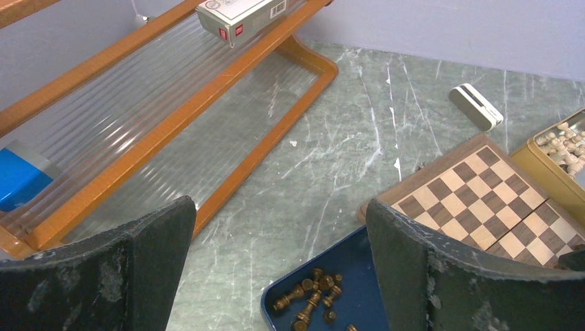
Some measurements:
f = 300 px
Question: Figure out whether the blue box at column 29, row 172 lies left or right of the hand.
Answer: left

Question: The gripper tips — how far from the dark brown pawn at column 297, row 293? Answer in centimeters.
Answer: 26

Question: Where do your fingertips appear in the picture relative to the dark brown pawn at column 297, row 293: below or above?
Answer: above

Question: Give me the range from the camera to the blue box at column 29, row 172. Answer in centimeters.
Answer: 25

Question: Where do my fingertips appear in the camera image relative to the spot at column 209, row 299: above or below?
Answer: above

